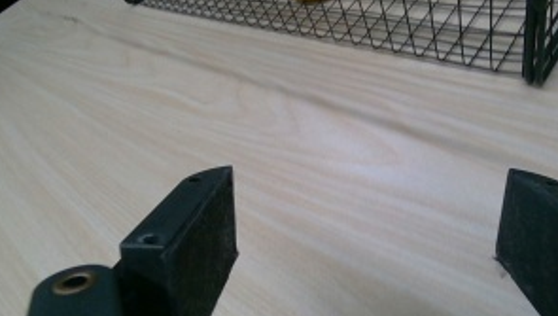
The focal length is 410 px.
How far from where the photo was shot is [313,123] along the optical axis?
0.203 metres

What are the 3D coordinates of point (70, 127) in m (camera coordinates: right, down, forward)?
(-0.141, -0.021, 0.299)

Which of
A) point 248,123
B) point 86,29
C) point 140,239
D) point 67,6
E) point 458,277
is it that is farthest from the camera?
point 67,6

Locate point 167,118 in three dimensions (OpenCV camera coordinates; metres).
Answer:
(-0.066, -0.024, 0.258)

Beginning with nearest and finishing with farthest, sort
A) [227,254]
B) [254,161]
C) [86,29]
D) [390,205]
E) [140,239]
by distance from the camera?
[140,239] → [227,254] → [390,205] → [254,161] → [86,29]

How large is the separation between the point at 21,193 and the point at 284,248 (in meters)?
0.190

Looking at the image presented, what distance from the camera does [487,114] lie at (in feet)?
0.537

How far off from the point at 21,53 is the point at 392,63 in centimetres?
38.9

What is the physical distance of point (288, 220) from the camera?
0.565ft

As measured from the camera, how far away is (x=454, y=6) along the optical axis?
0.703 ft

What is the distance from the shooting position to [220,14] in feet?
1.058

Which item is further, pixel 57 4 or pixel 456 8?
pixel 57 4

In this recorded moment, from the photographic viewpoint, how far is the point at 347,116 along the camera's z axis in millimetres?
197

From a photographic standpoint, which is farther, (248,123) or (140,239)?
(248,123)

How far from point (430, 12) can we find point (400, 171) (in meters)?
0.091

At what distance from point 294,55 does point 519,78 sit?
12.7cm

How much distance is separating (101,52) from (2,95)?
0.097 meters

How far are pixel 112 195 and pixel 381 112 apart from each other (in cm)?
14.9

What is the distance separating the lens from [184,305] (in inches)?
2.82

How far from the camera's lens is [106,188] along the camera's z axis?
23.8 cm

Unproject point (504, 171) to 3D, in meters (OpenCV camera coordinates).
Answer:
(0.084, 0.005, 0.144)

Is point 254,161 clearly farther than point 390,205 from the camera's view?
Yes

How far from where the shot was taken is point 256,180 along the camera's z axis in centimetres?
19.5
